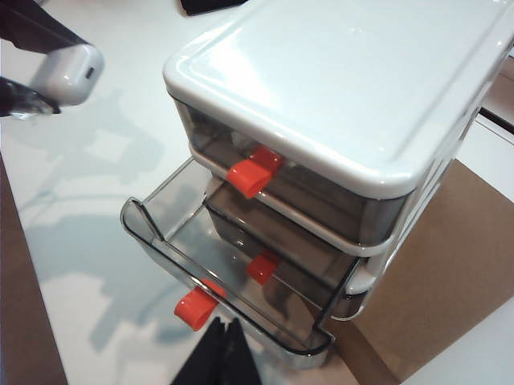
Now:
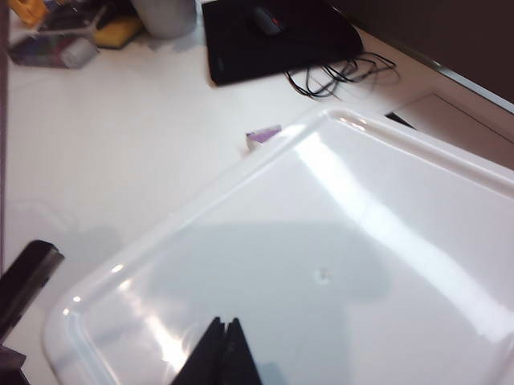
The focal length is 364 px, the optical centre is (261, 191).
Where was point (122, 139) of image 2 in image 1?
hidden
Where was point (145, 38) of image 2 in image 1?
out of view
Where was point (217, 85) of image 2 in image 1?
[188, 15]
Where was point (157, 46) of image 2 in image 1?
out of view
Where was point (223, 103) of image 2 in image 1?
[198, 31]
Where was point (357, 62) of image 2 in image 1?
out of view
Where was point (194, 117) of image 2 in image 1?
[172, 45]
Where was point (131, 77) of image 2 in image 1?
[99, 12]
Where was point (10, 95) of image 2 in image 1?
out of view
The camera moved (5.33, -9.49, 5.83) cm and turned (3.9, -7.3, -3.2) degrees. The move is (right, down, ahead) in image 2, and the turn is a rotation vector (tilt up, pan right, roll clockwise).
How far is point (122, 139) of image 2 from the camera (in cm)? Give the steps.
Match in image 1: hidden, so can't triangulate
Estimated depth: about 61.3 cm
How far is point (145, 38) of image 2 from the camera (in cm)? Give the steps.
Match in image 1: out of view, so can't triangulate
Estimated depth: about 85.8 cm
